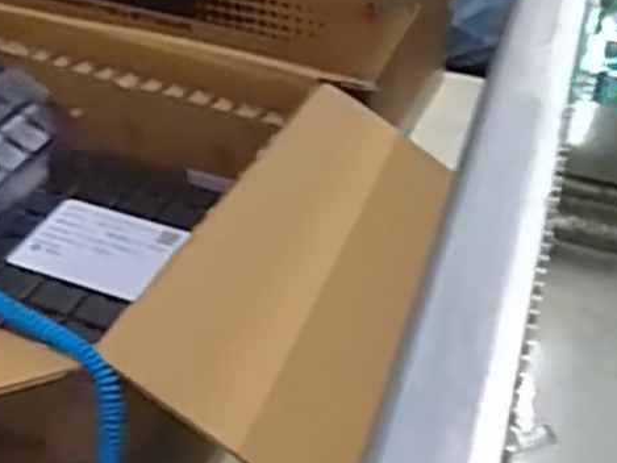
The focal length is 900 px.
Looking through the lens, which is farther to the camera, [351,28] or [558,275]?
[351,28]

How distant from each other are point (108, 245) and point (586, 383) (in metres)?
0.313

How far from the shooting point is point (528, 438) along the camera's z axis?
47.2 centimetres

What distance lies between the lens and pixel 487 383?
1.167 feet

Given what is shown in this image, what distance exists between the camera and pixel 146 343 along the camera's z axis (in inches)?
16.50

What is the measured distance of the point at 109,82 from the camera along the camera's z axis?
0.651m

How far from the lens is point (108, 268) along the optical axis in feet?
1.906

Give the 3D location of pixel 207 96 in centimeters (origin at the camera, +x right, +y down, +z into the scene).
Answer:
(-7.1, -9.5, 63.0)

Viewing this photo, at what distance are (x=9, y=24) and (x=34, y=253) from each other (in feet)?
0.657

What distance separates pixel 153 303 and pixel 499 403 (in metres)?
0.173

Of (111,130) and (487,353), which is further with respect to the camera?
(111,130)

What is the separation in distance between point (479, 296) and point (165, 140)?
33.1cm

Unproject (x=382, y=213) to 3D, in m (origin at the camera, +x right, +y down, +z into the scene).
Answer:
(0.046, -0.011, 0.556)

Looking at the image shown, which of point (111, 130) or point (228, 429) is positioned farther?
point (111, 130)

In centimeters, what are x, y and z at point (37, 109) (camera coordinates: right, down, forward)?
(-20.0, -9.0, 66.2)

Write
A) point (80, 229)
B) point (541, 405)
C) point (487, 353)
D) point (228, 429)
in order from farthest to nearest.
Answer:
point (80, 229), point (541, 405), point (228, 429), point (487, 353)

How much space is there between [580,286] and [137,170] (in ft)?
1.072

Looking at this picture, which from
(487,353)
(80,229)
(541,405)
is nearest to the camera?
(487,353)

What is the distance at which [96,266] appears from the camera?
0.584 meters

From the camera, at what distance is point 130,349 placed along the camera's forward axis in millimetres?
415

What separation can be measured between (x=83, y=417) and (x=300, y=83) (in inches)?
10.58

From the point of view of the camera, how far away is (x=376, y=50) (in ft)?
2.414

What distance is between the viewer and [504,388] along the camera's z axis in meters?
0.356
